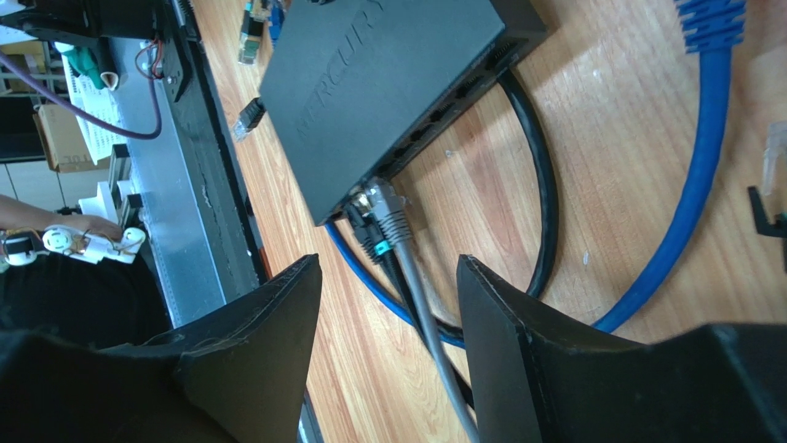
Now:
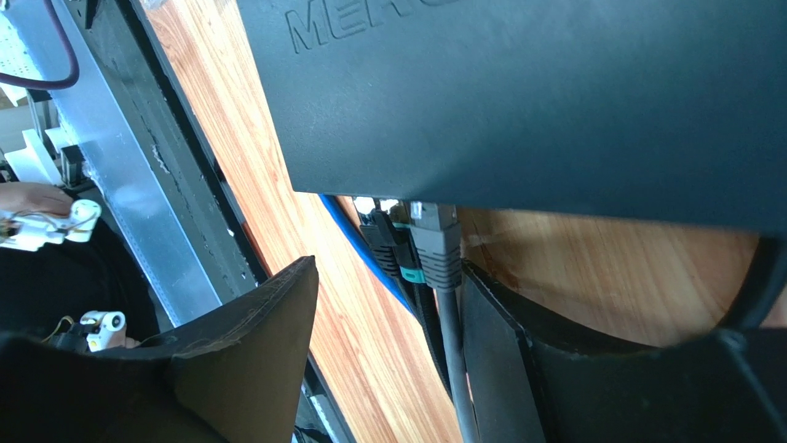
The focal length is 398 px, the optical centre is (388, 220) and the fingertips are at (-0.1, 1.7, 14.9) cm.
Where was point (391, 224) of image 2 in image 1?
[362, 215]
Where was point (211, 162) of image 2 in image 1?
[244, 197]
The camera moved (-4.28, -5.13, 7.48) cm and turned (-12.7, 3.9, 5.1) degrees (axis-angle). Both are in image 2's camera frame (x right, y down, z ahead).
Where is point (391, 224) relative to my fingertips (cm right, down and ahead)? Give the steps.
In image 1: (362, 215)
Lens distortion: small
With the camera's turn undone = (362, 215) rotated by (12.7, -3.9, -5.1) degrees = (329, 128)
Parallax in y = 128 - 224 = -96 px
Pixels from centre = 128 - 220 = -92 px
Depth = (focal length * move down - pixels from centre * move ahead) / parallax = (398 * (-5.13) - (-92) * 7.48) / (-96) = (-2041.74 - (-688.16)) / (-96) = -1353.58 / (-96) = 14.1 cm
Right of the camera = (x - centre x) * depth / focal length = (391 - 388) * 14.1 / 398 = 0.1 cm
Down from the camera = (y - centre y) * depth / focal length = (224 - 220) * 14.1 / 398 = 0.1 cm
From the fingertips = (right, down, depth) - fingertips = (0.1, 0.1, 14.1) - (-0.1, 1.7, 14.9) = (0.2, -1.6, -0.8) cm
Between the fingers? maybe
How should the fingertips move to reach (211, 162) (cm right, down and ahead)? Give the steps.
In image 1: (244, 197)
Lens distortion: small
With the camera's turn undone = (244, 197) rotated by (12.7, -3.9, -5.1) degrees = (201, 119)
Parallax in y = 119 - 162 = -43 px
Pixels from centre = 119 - 220 = -101 px
Depth = (focal length * move down - pixels from centre * move ahead) / parallax = (398 * (-5.13) - (-101) * 7.48) / (-43) = (-2041.74 - (-755.48)) / (-43) = -1286.26 / (-43) = 29.9 cm
Right of the camera = (x - centre x) * depth / focal length = (211 - 388) * 29.9 / 398 = -13.3 cm
Down from the camera = (y - centre y) * depth / focal length = (162 - 220) * 29.9 / 398 = -4.4 cm
From the fingertips = (right, down, depth) - fingertips = (-13.3, -4.4, 29.9) - (-0.1, 1.7, 14.9) = (-13.2, -6.1, 15.0) cm
Between the fingers? no
